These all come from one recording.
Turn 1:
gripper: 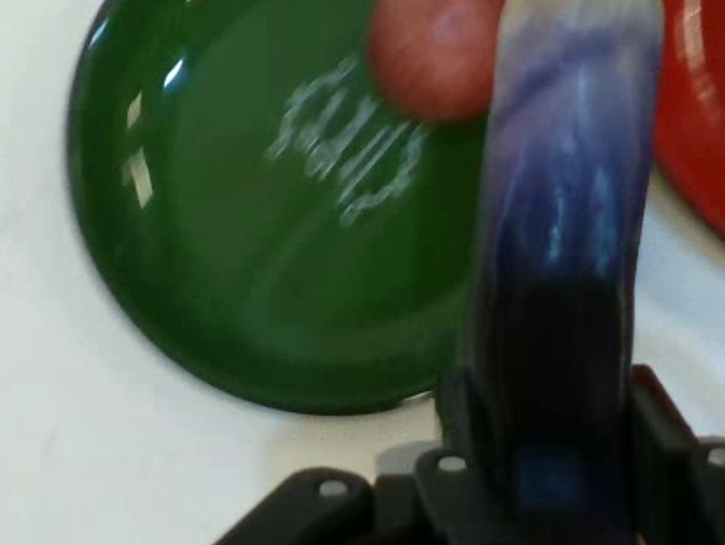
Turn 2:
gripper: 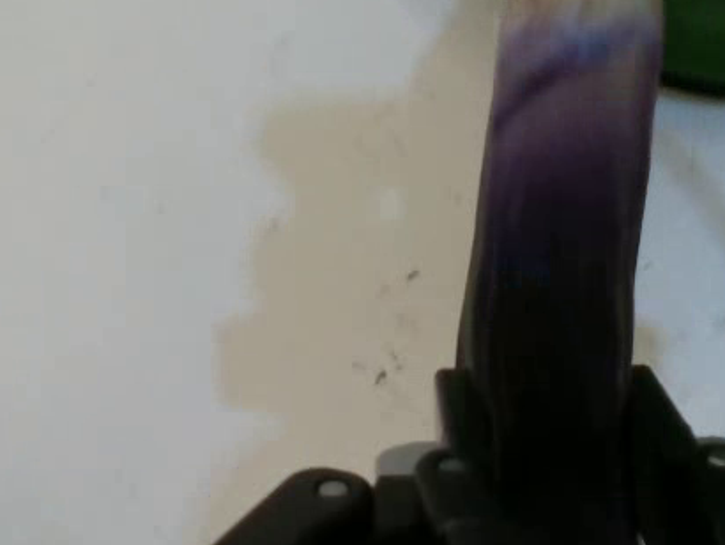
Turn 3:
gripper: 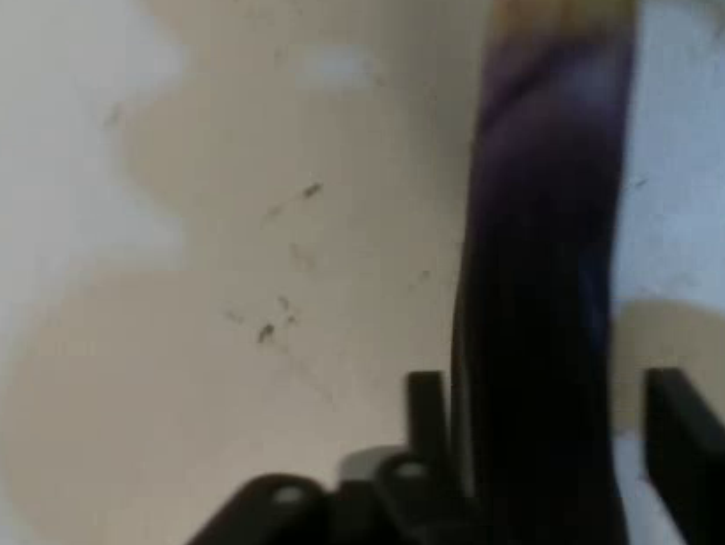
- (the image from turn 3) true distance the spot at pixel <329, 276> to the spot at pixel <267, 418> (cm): 4
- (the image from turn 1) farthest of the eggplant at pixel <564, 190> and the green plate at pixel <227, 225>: green plate
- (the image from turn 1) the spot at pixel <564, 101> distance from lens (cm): 16
